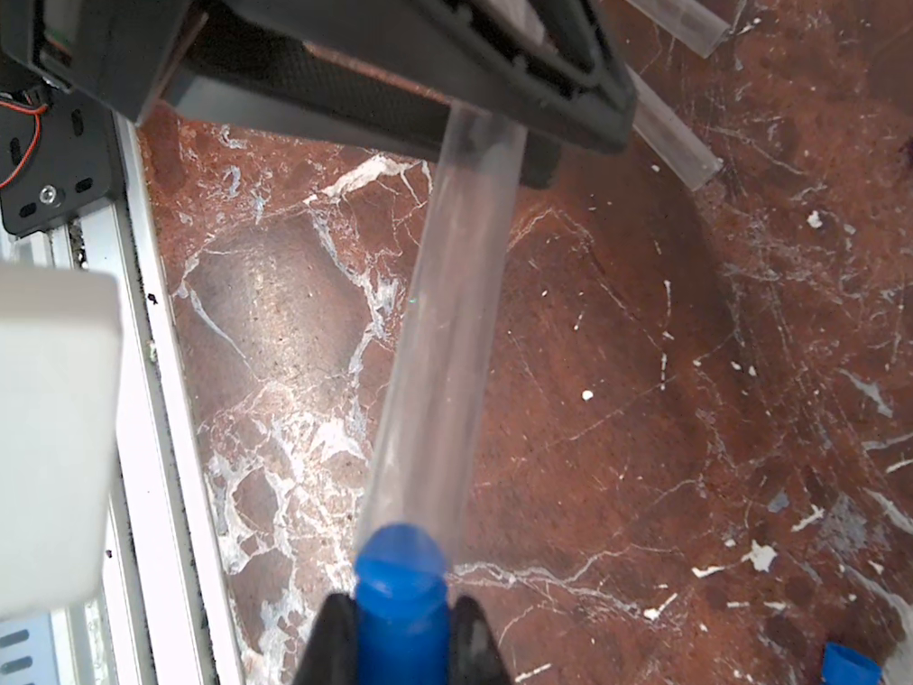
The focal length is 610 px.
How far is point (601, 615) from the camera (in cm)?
24.2
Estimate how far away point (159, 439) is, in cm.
30.0
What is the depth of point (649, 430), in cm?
25.0
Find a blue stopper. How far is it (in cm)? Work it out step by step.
Position in the image: (400, 564)
Opposite edges: (359, 626), (448, 623)
Apparent size = sqrt((448 - 359)**2 + (626 - 623)**2) = 89 px
Real size ~ 1.3 cm
Depth = focal length * real size / apparent size = 610 * 1.3 / 89 = 8.9 cm
